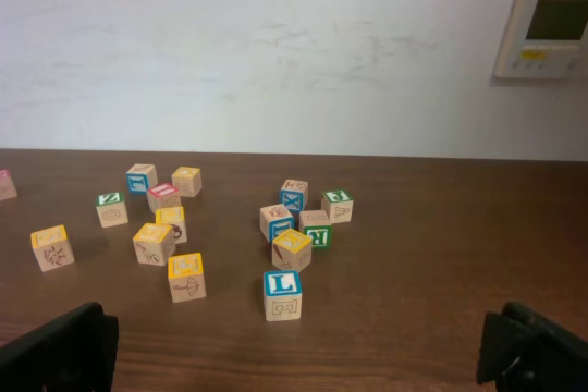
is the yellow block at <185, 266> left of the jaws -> Yes.
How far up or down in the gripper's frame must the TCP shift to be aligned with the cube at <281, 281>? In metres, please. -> The gripper's vertical error to the cube at <281, 281>, expressed in its own frame, is 0.126 metres down.
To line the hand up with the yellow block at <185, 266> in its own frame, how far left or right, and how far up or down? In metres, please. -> Shift 0.088 metres to the left and 0.123 metres down.
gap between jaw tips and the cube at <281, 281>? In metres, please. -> It measures 0.218 metres.
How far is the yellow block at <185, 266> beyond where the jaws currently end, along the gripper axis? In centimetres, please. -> Still 19.6 centimetres.
